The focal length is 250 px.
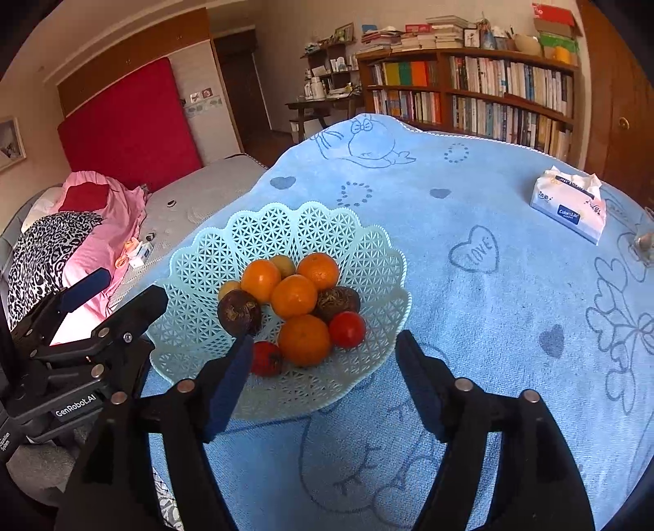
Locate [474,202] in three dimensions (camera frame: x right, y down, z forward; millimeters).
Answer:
(207, -92, 295)

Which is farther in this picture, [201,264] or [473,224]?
[473,224]

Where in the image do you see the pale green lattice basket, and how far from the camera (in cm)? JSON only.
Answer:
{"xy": [204, 266], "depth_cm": 23.8}

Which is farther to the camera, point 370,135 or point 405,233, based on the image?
point 370,135

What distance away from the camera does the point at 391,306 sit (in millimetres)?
178

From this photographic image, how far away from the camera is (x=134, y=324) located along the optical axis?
3.90 inches

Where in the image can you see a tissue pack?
(568, 208)

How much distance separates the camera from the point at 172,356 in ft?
0.510

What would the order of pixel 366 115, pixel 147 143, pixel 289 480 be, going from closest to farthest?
pixel 289 480 < pixel 366 115 < pixel 147 143

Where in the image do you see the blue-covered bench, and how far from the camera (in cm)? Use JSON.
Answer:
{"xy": [511, 306], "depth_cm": 18.2}

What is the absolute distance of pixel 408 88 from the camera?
52.01 inches

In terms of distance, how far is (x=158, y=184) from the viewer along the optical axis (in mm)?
2476

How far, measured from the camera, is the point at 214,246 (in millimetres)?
248

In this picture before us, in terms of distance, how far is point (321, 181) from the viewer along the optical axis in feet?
1.142

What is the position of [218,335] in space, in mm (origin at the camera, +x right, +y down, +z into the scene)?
(-96, 60, 208)

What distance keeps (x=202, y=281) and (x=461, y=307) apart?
0.247 metres

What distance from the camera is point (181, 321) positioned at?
0.638 ft

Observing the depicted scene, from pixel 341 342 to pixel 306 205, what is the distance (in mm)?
149

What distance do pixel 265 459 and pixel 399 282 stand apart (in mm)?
161

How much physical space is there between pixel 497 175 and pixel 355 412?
0.423 metres
